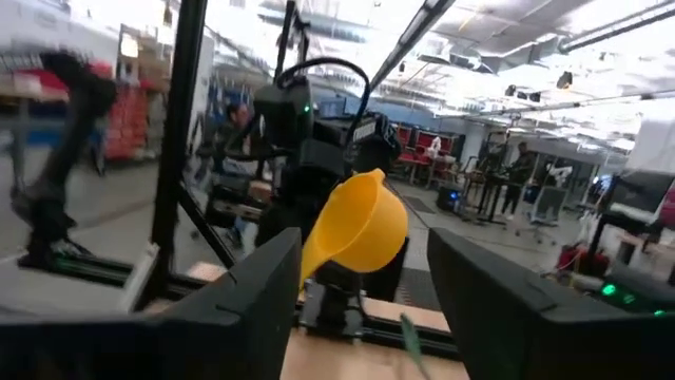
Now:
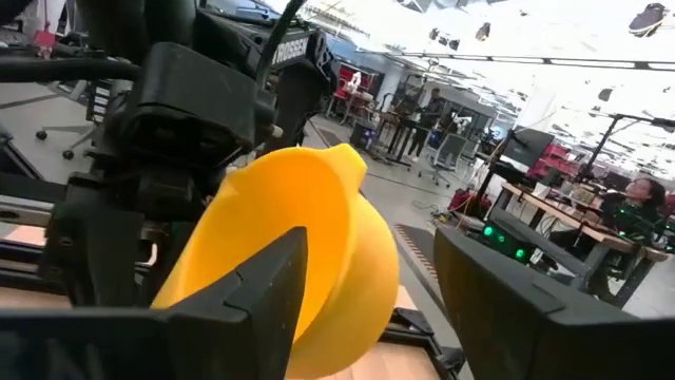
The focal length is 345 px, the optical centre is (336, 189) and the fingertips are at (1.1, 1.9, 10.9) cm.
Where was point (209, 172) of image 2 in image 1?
[325, 194]
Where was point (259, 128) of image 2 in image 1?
[346, 170]
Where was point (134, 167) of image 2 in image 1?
[294, 193]
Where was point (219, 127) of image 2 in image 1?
[329, 170]
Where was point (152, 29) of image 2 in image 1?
[298, 132]
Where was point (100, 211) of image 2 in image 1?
[283, 211]
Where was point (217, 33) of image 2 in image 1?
[324, 129]
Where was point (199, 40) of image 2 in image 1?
[317, 137]
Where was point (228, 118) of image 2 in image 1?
[332, 166]
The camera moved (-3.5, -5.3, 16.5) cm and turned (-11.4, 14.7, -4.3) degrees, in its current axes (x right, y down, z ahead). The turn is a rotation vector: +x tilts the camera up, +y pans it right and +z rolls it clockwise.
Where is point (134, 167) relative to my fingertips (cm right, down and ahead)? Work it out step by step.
Same point in image 1: (294, 193)
Lens distortion: small
With the camera's turn undone = (294, 193) rotated by (11.4, -14.7, 4.3) degrees = (200, 114)
Disparity in x = 200 - 134 = 66 px
Pixels from centre = 200 - 336 = -136 px
Depth = (focal length × move right - pixels from centre × move ahead) / disparity = (345 × (-3.5) - (-136) × 16.5) / 66 = (-1207.5 - (-2244)) / 66 = 1036.5 / 66 = 15.7 cm
Right of the camera ≈ -9.4 cm
Down from the camera ≈ -1.0 cm
From the fingertips = (right, down, depth) - fingertips = (-9.4, -1.0, 15.7) - (1.1, 1.9, 10.9) = (-10.5, -2.9, 4.8) cm
Between the fingers? no
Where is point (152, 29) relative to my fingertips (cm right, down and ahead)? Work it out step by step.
Same point in image 1: (298, 132)
Lens distortion: small
With the camera's turn undone = (298, 132) rotated by (11.4, -14.7, 4.3) degrees = (206, 45)
Disparity in x = 206 - 152 = 54 px
Pixels from centre = 206 - 336 = -130 px
Depth = (focal length × move right - pixels from centre × move ahead) / disparity = (345 × (-3.5) - (-130) × 16.5) / 54 = (-1207.5 - (-2145)) / 54 = 937.5 / 54 = 17.4 cm
Right of the camera ≈ -9.4 cm
Down from the camera ≈ -8.2 cm
From the fingertips = (right, down, depth) - fingertips = (-9.4, -8.2, 17.4) - (1.1, 1.9, 10.9) = (-10.5, -10.1, 6.5) cm
Between the fingers? no
